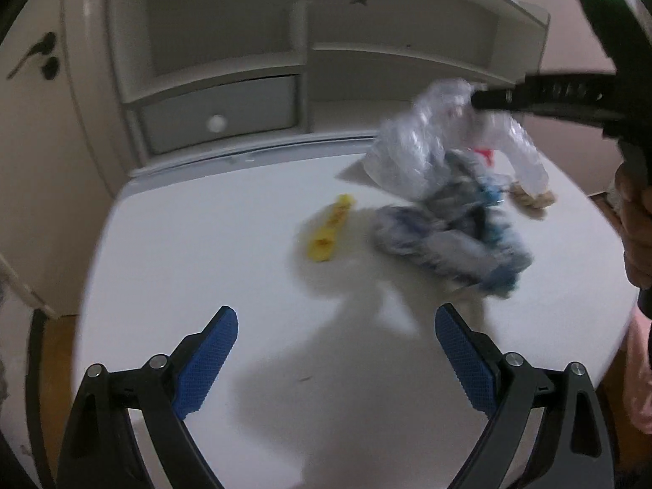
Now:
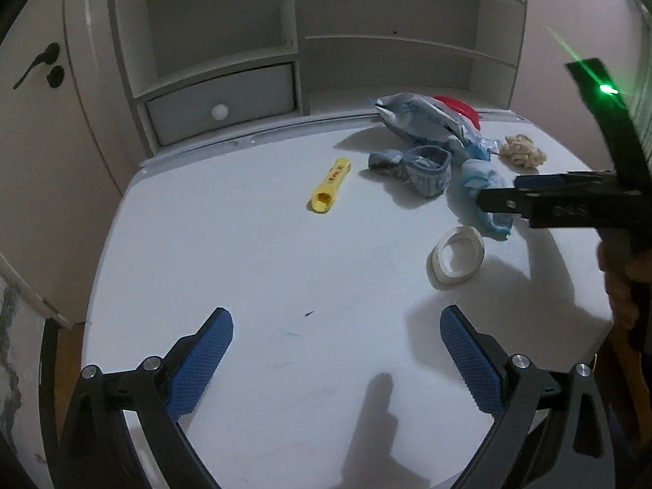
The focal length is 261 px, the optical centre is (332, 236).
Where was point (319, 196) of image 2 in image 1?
[319, 243]
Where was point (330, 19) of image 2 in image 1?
[342, 27]
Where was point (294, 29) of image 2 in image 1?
[303, 38]
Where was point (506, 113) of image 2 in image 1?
hidden
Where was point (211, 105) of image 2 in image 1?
[208, 116]
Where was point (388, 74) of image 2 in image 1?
[397, 90]
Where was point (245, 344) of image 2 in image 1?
[239, 404]
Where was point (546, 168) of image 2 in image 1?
[553, 207]
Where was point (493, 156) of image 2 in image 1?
[503, 195]
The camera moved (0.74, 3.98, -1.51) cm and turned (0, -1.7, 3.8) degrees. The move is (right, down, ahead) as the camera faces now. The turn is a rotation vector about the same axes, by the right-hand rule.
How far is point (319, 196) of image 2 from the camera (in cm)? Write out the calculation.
Match in image 1: (319, 243)
Lens distortion: small
With the camera's turn undone = (319, 243) rotated by (0, 1.7, -3.8) degrees = (327, 244)
Disparity in y = 244 − 196 = 48 px
Pixels from centre = 244 − 236 = 8 px
Depth = (focal length × move down − pixels from centre × move ahead) / disparity = (261 × 3.98 − 8 × (-1.51)) / 48 = (1038.78 − (-12.08)) / 48 = 1050.86 / 48 = 21.9 cm
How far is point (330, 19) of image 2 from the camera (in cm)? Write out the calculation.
Match in image 1: (342, 27)
Lens distortion: too large to triangulate
Estimated depth ≈ 37.0 cm
